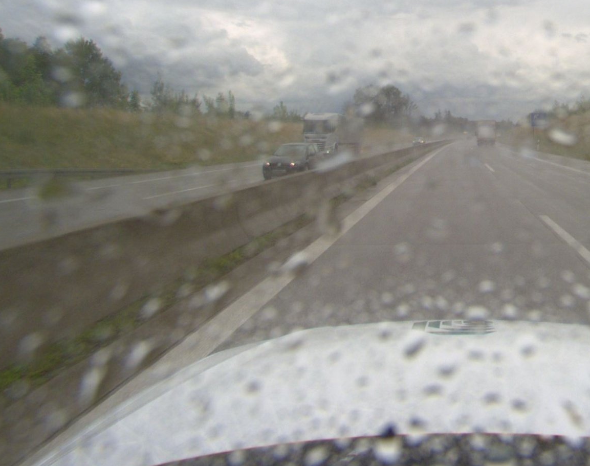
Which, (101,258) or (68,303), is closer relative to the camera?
(68,303)

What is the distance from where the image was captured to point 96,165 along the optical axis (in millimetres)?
30669

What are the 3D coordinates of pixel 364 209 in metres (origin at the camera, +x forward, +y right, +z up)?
(10.73, 1.51, 0.46)

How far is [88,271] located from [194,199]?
2.04 meters

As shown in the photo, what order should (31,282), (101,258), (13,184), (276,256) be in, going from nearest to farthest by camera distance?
1. (31,282)
2. (101,258)
3. (276,256)
4. (13,184)

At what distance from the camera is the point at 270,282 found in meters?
5.78

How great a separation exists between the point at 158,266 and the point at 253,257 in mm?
1426

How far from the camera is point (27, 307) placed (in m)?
4.46

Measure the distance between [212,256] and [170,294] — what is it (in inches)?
38.2

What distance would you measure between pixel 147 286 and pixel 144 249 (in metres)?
0.35

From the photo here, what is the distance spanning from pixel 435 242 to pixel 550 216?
3047 millimetres

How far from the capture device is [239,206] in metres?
7.81

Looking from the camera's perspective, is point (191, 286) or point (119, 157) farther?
point (119, 157)

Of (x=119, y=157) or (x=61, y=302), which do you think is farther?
(x=119, y=157)

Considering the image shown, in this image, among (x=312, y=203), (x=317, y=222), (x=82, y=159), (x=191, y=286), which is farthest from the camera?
(x=82, y=159)

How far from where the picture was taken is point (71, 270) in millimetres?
4904

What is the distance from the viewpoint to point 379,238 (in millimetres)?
7731

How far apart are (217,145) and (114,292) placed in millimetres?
42025

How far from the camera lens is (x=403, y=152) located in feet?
119

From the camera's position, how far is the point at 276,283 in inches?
229

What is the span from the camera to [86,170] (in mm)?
29931

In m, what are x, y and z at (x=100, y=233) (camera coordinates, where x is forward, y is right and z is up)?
(5.26, -1.63, 0.06)

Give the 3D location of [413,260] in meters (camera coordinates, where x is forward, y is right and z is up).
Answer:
(6.15, 1.46, -0.36)
